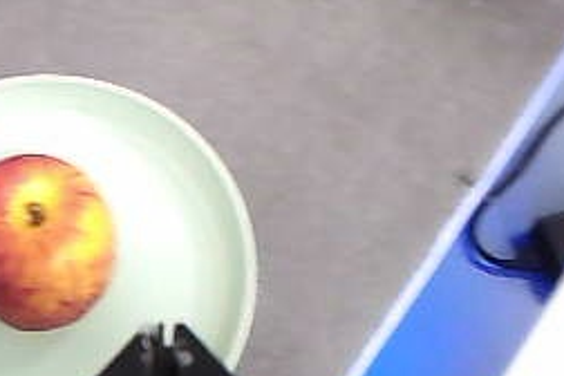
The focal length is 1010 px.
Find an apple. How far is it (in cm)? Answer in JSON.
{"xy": [36, 242], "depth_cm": 41.4}
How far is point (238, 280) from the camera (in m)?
0.466
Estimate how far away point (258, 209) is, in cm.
49.3
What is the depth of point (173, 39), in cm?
53.7
